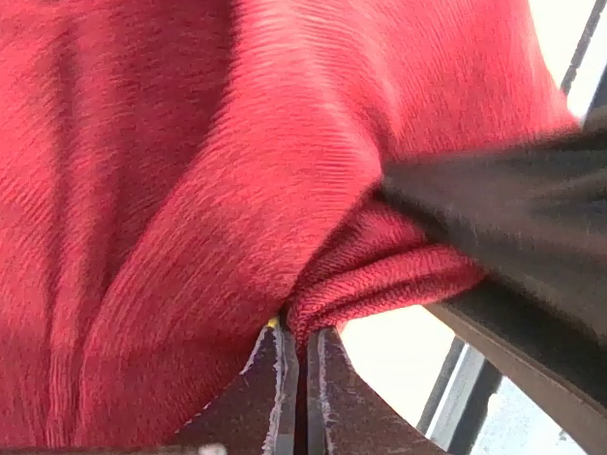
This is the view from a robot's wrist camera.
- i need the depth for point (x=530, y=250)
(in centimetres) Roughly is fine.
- 12 cm from the camera.
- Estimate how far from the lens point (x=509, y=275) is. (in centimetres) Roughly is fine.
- It's roughly 13 cm from the lens.
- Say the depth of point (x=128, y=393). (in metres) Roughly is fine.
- I'd say 0.13 m.
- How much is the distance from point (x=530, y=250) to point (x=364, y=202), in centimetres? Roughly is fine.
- I get 4 cm.
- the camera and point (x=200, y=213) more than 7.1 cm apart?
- yes
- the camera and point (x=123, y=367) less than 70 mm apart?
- no
